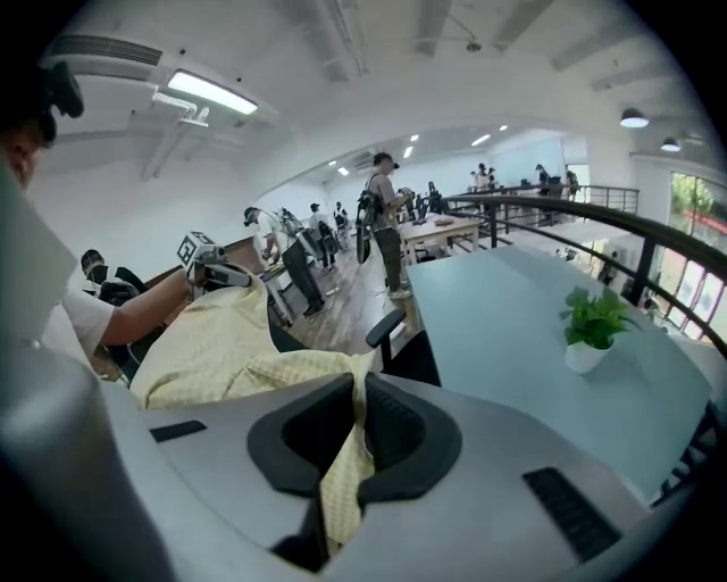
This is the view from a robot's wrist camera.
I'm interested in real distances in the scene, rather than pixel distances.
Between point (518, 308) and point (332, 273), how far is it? Estimated: 3.63 metres.
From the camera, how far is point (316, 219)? It's about 3.93 metres away.
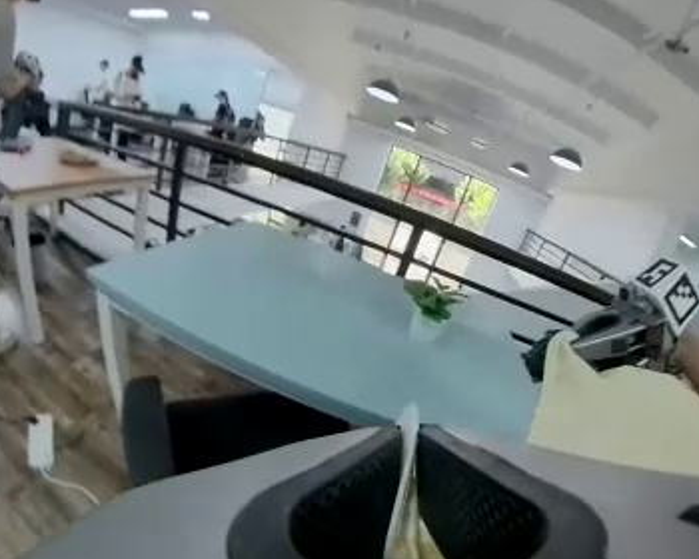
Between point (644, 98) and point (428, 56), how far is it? Estimated: 3.60 metres.
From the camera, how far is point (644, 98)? It's about 2.58 metres away.
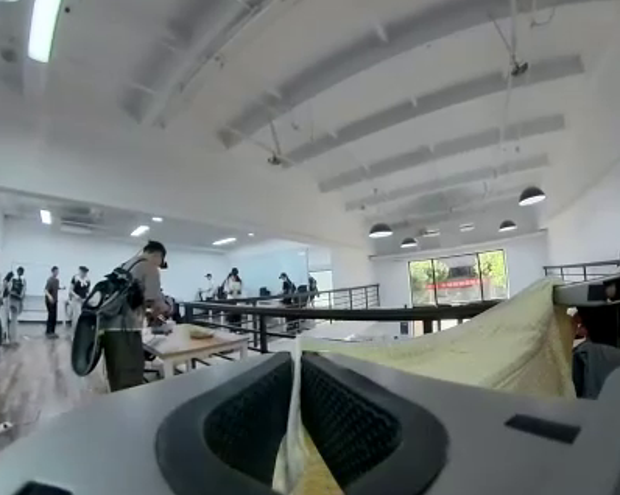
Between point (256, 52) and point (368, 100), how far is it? Estimated: 1.80 metres.
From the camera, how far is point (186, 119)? It's about 2.92 metres away.
